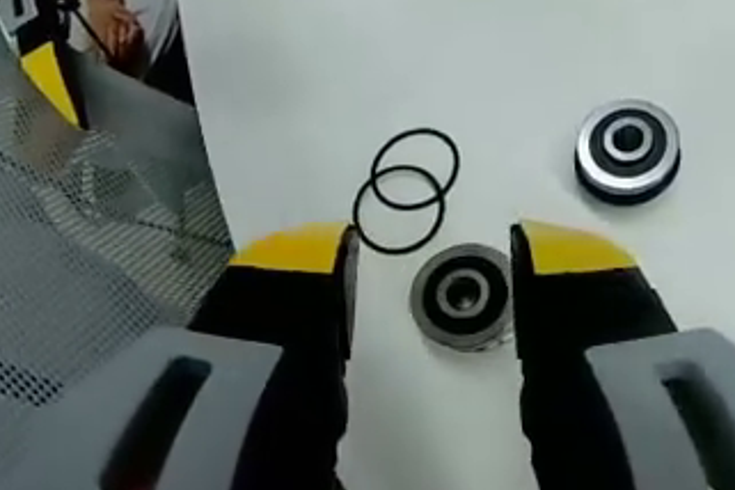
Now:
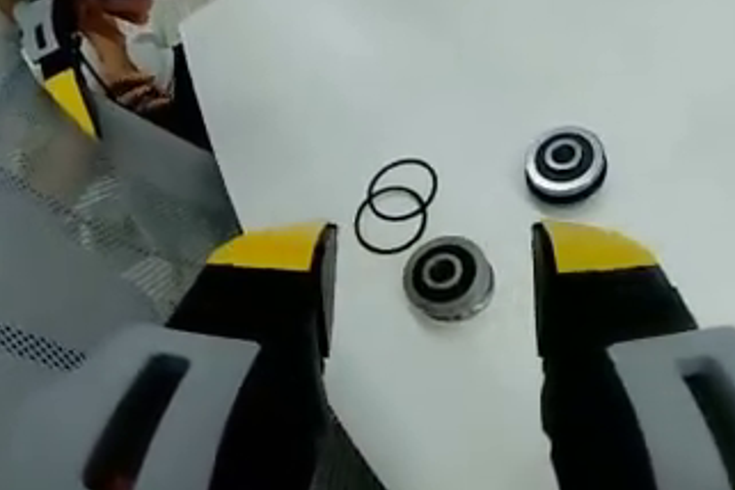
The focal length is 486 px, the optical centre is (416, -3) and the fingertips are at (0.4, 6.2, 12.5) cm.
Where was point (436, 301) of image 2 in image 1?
[454, 332]
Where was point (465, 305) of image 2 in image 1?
[492, 338]
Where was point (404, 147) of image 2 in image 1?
[418, 117]
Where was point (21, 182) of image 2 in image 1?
out of view
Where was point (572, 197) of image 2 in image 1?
[636, 196]
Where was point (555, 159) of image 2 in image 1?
[616, 145]
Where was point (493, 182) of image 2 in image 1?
[532, 169]
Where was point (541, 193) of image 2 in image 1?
[597, 190]
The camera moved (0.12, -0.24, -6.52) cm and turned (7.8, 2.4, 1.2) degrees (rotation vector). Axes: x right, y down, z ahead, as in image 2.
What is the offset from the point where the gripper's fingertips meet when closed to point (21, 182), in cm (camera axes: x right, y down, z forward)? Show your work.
In image 1: out of view, so can't triangulate
Depth by eye ≈ 19.4 cm
Right of the camera ≈ -22.5 cm
Down from the camera ≈ 10.5 cm
Offset = (right, down, depth) - fingertips = (-22.5, 10.5, 19.4) - (0.4, 6.2, 12.5) = (-22.9, 4.3, 6.9) cm
Between the fingers? no
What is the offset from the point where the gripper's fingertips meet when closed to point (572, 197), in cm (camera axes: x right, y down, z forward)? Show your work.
In image 1: (636, 196)
Lens distortion: significant, but it mostly cancels in the depth
Corrected for the turn = (636, 196) rotated by (-7.8, -2.4, -1.2) degrees = (631, 269)
Parallax in y = 269 - 197 = 72 px
Pixels from centre = 269 - (-3) = 272 px
Depth = (focal length · move down - pixels from centre · move ahead) / parallax = (486 · (-0.24) - 272 · (-6.52)) / 72 = (-116.64 - (-1773.44)) / 72 = 1656.8 / 72 = 23.0 cm
Right of the camera ≈ 8.1 cm
Down from the camera ≈ 10.4 cm
Offset = (right, down, depth) - fingertips = (8.1, 10.4, 23.0) - (0.4, 6.2, 12.5) = (7.7, 4.2, 10.5) cm
Between the fingers? no
